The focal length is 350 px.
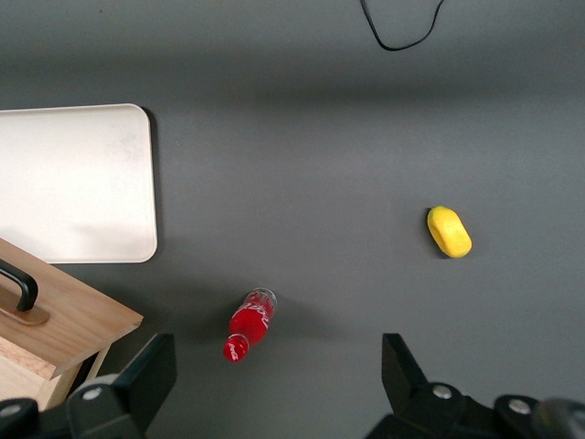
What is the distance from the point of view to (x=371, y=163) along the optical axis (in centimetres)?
57.3

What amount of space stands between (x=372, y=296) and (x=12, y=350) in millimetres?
472

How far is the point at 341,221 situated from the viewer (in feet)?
1.916

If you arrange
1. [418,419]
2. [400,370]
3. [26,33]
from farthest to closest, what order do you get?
[26,33], [400,370], [418,419]

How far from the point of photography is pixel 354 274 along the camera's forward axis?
1.936ft

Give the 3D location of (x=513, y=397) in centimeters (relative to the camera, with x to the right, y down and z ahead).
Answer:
(5.7, 4.7, 9.2)

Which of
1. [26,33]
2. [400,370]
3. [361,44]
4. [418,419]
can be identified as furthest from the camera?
[26,33]

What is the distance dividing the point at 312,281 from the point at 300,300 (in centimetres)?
3.9

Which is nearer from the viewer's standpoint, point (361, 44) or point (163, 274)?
point (361, 44)

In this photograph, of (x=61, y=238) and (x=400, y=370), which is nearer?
(x=400, y=370)

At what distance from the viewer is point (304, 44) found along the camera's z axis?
564mm

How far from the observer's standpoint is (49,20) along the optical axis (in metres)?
0.590

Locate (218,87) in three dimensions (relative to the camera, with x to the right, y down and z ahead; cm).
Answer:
(-13.0, -21.9, 57.9)

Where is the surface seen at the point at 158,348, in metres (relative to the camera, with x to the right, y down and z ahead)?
(-0.049, 0.046, 0.125)

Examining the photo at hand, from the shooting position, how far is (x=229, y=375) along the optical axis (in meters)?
0.622

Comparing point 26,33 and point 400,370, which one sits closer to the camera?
point 400,370

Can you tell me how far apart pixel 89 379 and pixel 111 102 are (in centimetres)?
43.2

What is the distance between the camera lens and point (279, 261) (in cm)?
59.7

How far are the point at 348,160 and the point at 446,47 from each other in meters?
0.232

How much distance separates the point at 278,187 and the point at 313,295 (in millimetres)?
191

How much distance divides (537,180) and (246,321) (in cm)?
50.1

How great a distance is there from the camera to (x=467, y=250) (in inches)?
20.83

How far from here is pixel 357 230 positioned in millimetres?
583
